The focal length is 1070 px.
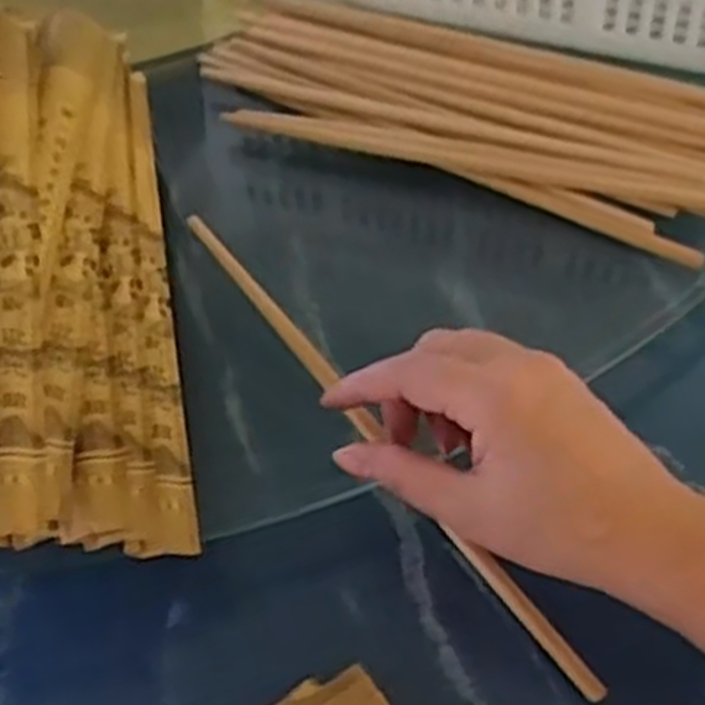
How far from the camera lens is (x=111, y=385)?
440mm

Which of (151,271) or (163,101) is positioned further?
(163,101)

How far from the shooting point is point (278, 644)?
0.429 m

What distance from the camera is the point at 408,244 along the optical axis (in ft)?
1.952

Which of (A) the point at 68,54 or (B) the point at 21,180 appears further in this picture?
(A) the point at 68,54

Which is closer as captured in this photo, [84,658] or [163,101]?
[84,658]

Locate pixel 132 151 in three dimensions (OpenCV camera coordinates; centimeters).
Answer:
(-10.4, -9.4, 52.5)

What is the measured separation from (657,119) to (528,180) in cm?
6.7

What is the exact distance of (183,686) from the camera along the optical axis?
42.1 cm

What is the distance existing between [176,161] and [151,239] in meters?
0.108

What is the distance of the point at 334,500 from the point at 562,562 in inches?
4.98

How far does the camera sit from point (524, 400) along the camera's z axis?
37.0 centimetres

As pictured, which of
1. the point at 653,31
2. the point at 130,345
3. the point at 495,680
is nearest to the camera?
the point at 495,680

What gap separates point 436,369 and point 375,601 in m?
0.108

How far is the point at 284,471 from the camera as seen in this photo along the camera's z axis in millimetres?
475

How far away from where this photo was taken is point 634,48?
58.1 cm

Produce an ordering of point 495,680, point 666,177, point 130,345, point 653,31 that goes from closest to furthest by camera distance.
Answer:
point 495,680, point 130,345, point 666,177, point 653,31

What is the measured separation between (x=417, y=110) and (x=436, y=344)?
189mm

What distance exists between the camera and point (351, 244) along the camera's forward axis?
0.605 metres

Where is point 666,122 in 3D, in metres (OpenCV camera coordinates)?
(0.150, -0.108, 0.519)

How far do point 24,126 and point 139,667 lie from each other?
0.791 ft

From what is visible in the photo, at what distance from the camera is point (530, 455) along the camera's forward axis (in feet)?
1.202

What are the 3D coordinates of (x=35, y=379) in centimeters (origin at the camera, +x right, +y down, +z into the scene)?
(-12.1, 1.1, 41.6)
